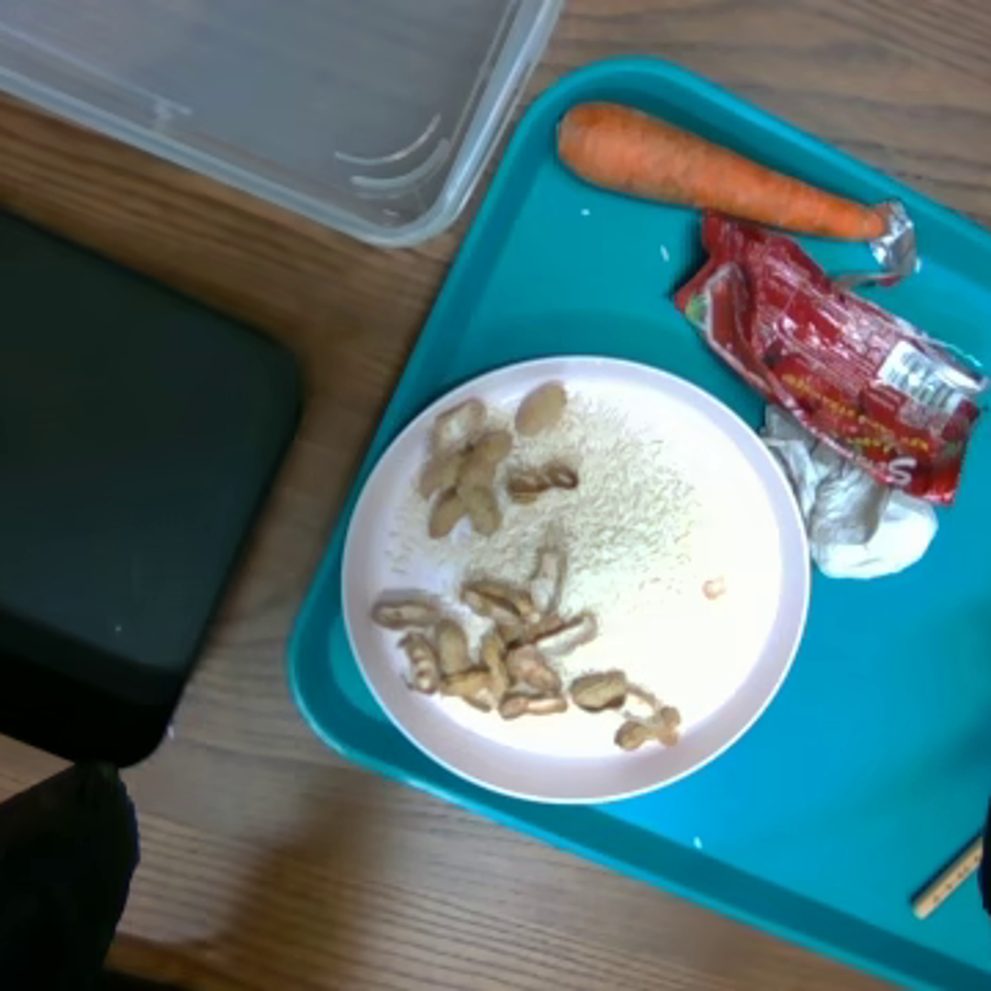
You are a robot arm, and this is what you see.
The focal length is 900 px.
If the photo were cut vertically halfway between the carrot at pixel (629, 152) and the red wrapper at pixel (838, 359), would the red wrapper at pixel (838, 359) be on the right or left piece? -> right
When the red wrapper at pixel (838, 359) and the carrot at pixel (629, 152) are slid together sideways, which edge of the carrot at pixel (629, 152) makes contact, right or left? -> right
